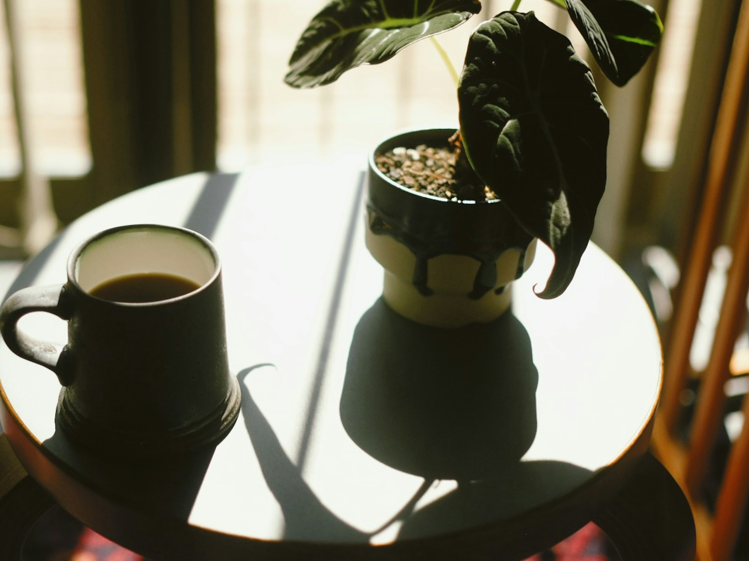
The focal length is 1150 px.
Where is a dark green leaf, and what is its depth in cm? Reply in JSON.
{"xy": [535, 133], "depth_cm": 61.1}
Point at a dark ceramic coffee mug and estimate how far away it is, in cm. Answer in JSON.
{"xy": [135, 345], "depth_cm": 61.9}
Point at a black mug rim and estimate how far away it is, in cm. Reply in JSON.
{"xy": [141, 226], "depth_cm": 68.8}
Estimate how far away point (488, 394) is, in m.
0.715
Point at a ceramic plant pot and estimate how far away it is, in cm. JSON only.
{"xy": [441, 247], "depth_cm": 70.8}
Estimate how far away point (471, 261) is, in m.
0.713
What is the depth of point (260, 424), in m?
0.694
